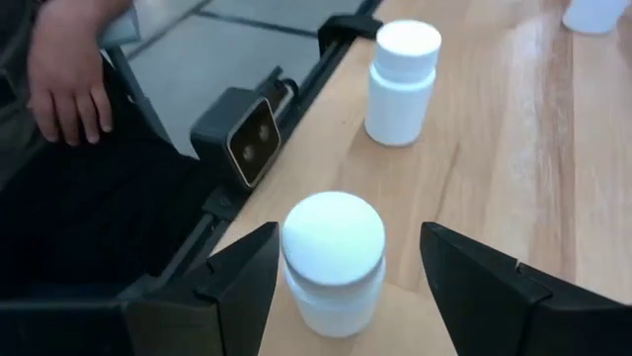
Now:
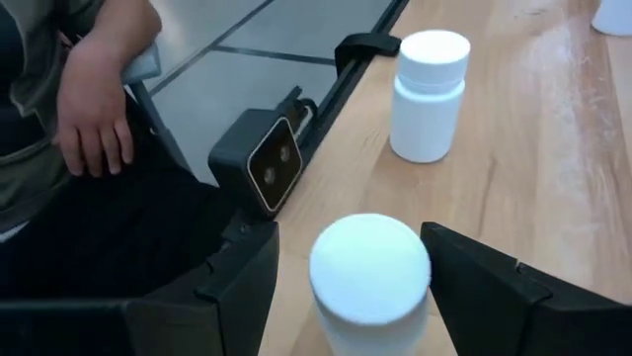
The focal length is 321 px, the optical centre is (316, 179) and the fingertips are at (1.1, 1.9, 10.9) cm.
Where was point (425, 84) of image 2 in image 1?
[398, 73]
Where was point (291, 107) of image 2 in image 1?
[272, 87]
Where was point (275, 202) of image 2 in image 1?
[253, 178]
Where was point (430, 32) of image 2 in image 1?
[406, 22]
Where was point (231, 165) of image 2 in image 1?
[212, 142]
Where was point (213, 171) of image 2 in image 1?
[195, 147]
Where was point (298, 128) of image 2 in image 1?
[278, 107]
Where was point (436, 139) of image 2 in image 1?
[407, 126]
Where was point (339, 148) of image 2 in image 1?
[316, 129]
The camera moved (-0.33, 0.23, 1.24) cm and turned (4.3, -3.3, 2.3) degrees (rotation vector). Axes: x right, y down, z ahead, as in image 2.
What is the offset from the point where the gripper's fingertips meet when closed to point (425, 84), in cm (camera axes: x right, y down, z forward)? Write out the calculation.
Same point in image 1: (398, 73)
Lens distortion: small
With the camera's turn undone = (398, 73) rotated by (-4.3, 3.3, -2.3) degrees = (412, 94)
Shift in x = 412 - 425 = -13 px
Pixels from centre = 412 - 316 = 96 px
Depth = (focal length · move right - pixels from centre · move ahead) / shift = (321 · (-0.33) - 96 · 1.24) / (-13) = (-105.93 - 119.04) / (-13) = -224.97 / (-13) = 17.3 cm
Right of the camera = (x - centre x) · depth / focal length = (425 - 316) · 17.3 / 321 = 5.9 cm
Down from the camera = (y - centre y) · depth / focal length = (84 - 179) · 17.3 / 321 = -5.1 cm
Offset = (right, down, depth) - fingertips = (5.9, -5.1, 17.3) - (1.1, 1.9, 10.9) = (4.8, -7.0, 6.4) cm
Is that point where the fingertips would close? no
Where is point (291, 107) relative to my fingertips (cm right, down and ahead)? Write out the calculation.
Same point in image 1: (272, 87)
Lens distortion: small
With the camera's turn undone = (272, 87) rotated by (-4.3, 3.3, -2.3) degrees = (288, 114)
Shift in y = 114 - 107 = 7 px, too small to triangulate
Depth ≈ 20.4 cm
Right of the camera = (x - centre x) · depth / focal length = (291 - 316) · 20.4 / 321 = -1.6 cm
Down from the camera = (y - centre y) · depth / focal length = (107 - 179) · 20.4 / 321 = -4.6 cm
Offset = (right, down, depth) - fingertips = (-1.6, -4.6, 20.4) - (1.1, 1.9, 10.9) = (-2.7, -6.5, 9.5) cm
Is that point where the fingertips would close? no
